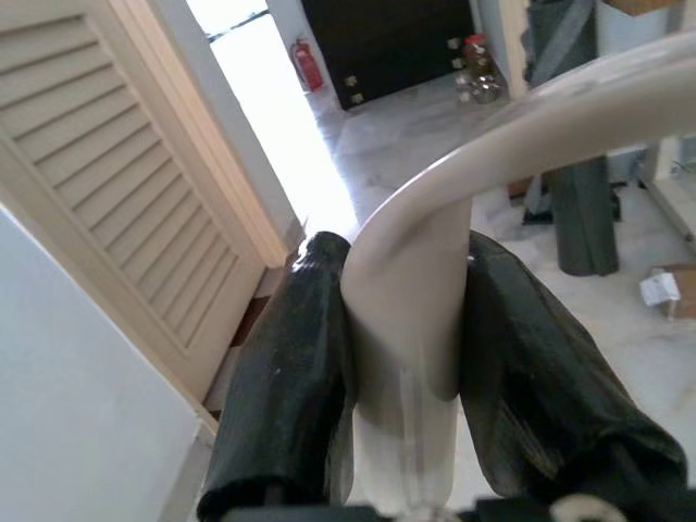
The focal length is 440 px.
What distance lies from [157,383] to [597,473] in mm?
1001

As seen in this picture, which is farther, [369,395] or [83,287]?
[83,287]

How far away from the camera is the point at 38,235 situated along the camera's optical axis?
2.553ft

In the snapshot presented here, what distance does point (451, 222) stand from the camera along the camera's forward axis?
0.060 metres

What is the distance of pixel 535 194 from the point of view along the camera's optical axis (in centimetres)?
104.3

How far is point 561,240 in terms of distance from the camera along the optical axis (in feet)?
3.432

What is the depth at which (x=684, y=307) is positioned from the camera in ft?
2.875

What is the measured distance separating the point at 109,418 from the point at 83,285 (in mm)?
255

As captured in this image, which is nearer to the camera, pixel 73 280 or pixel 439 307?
pixel 439 307

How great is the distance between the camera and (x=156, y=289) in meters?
1.106

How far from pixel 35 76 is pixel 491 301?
1.172m

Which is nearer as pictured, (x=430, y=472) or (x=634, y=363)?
(x=430, y=472)

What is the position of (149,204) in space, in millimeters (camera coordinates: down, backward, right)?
(-124, -1151, -527)

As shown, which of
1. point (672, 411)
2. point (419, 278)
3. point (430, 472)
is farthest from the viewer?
point (672, 411)

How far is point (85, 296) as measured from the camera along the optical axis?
82.7cm

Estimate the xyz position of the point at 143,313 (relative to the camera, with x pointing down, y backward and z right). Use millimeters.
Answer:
(149, -1048, -497)

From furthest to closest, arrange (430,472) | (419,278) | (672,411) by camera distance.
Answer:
(672,411) > (430,472) > (419,278)

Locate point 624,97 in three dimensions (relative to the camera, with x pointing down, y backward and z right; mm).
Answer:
(-20, -57, 36)

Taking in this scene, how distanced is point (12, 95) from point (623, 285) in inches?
53.63

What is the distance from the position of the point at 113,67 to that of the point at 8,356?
788 mm

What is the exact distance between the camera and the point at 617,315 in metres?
0.939

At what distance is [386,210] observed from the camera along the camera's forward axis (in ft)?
0.203

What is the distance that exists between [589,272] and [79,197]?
3.894ft
